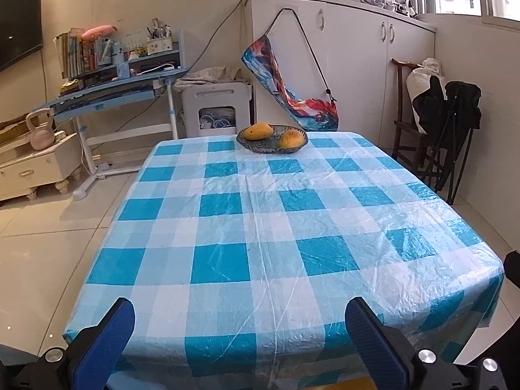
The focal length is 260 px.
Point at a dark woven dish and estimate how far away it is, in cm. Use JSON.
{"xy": [272, 139], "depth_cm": 55.3}
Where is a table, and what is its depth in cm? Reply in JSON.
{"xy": [282, 222], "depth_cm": 31.1}
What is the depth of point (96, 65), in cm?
117.6
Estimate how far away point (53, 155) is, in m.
1.221
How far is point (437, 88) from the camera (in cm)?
87.9
